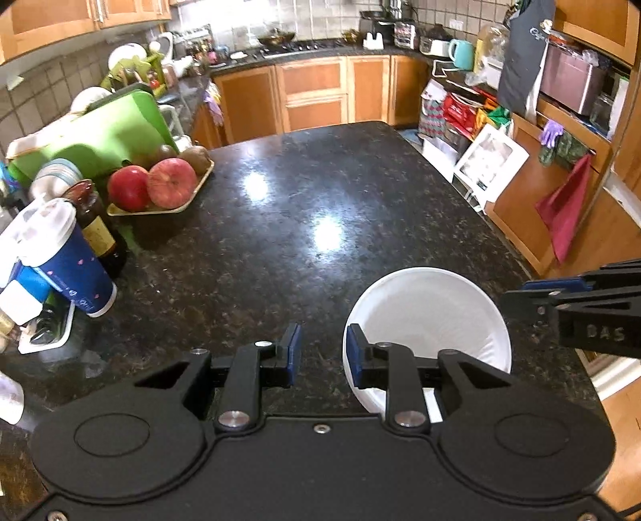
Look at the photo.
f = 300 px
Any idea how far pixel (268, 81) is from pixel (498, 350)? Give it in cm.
247.7 cm.
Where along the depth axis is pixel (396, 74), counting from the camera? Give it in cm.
224.4 cm.
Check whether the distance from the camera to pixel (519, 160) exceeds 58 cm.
Yes.
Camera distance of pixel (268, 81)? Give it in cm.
206.0 cm.
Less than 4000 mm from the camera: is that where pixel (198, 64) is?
Yes.
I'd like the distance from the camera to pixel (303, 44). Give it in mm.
2186 mm.
